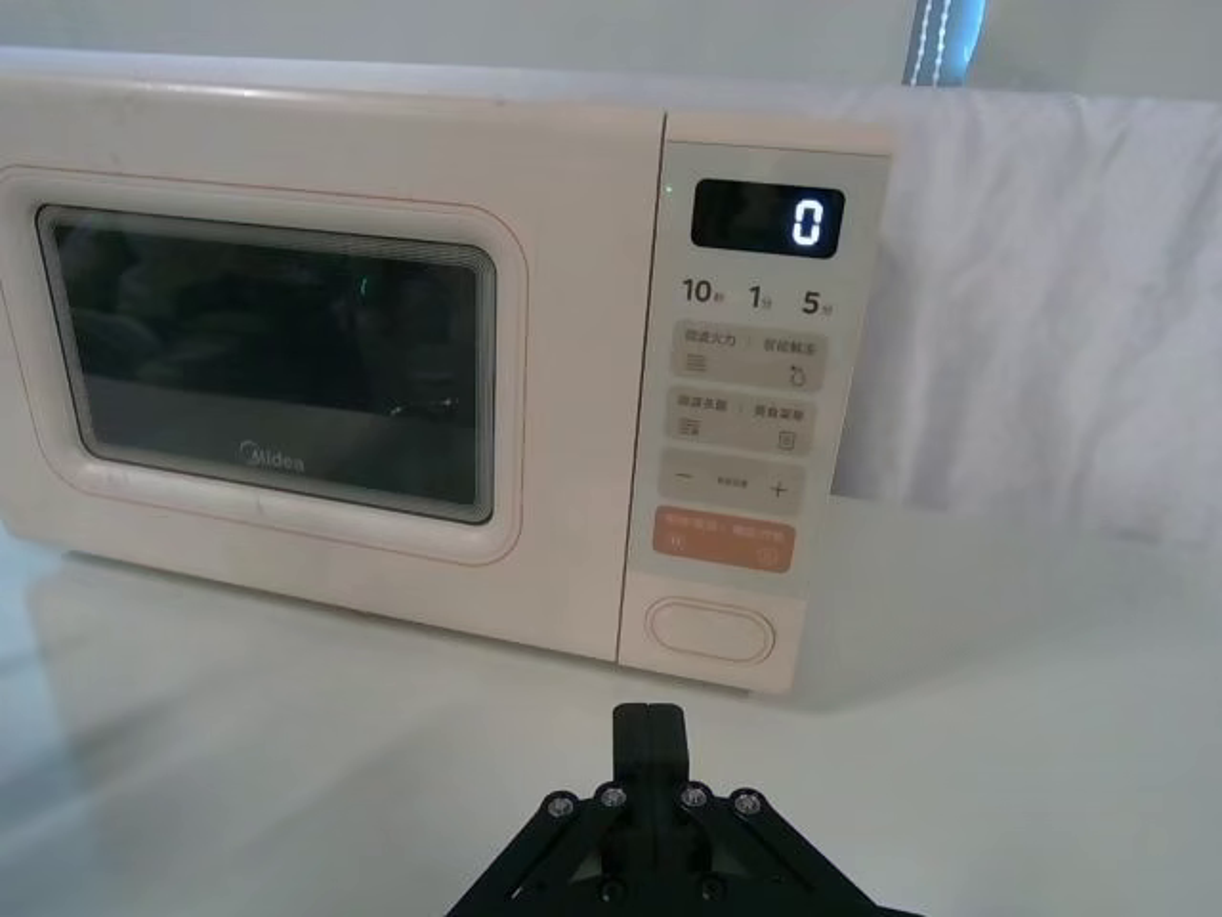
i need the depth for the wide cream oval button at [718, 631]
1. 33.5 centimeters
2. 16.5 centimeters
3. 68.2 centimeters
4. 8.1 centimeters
1. 33.5 centimeters
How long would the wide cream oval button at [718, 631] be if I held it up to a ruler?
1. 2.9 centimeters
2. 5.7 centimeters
2. 5.7 centimeters
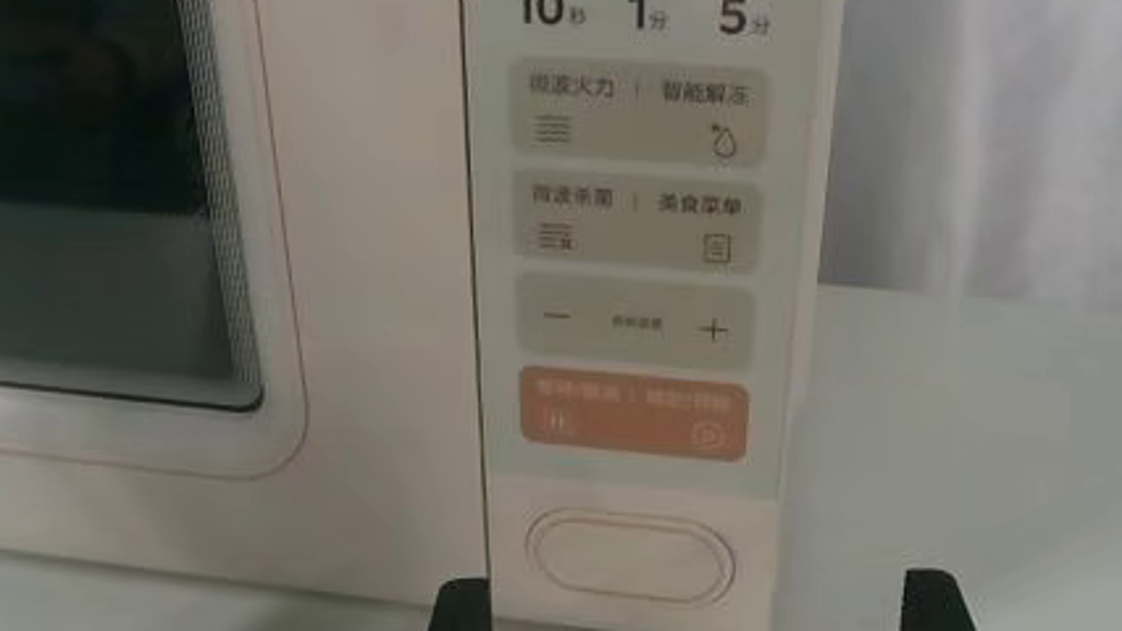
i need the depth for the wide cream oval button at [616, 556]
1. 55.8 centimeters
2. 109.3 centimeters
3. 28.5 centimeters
3. 28.5 centimeters
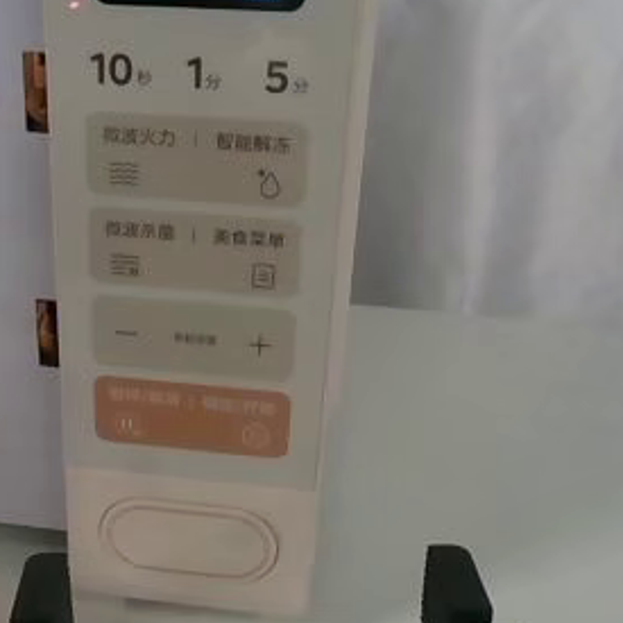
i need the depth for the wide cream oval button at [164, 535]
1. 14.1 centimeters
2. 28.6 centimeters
2. 28.6 centimeters
